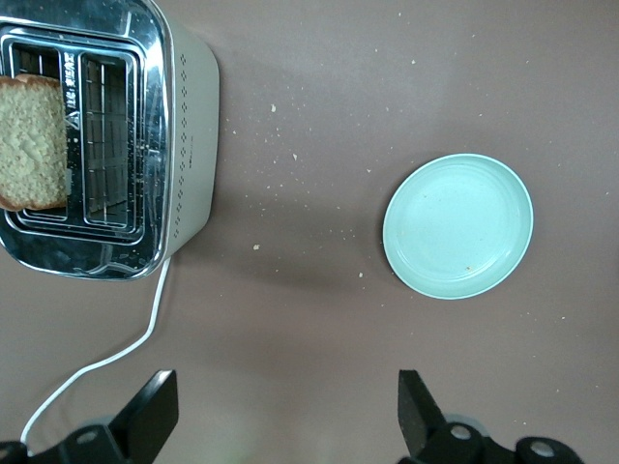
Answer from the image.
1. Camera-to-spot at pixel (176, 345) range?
Somewhere near 563 mm.
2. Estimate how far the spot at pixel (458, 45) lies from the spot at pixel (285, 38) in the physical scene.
Somewhere around 210 mm.
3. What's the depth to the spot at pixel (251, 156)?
486 mm, roughly.
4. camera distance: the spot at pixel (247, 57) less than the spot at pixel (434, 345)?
yep
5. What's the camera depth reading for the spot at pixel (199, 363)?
572 mm, roughly.
